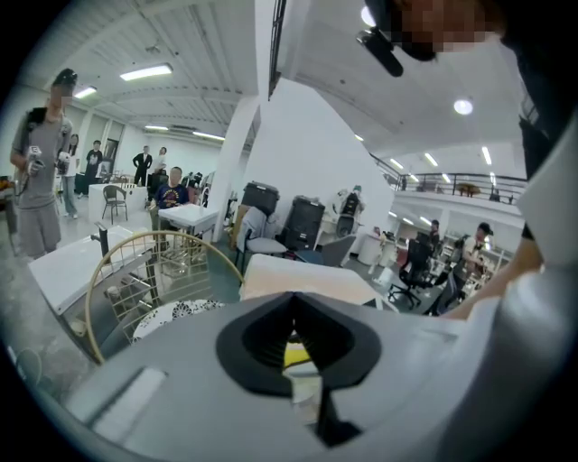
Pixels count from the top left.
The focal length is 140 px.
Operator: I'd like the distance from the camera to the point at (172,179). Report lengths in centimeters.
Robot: Close to 155.0 centimeters.
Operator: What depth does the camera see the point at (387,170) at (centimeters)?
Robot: 492.6 centimeters or so.
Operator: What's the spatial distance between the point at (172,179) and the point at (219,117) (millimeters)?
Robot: About 2546 millimeters apart.
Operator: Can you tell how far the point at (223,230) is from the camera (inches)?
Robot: It's about 98.7 inches away.
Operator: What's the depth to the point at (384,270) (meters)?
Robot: It's 3.150 meters away.
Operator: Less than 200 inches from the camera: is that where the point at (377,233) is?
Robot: Yes.
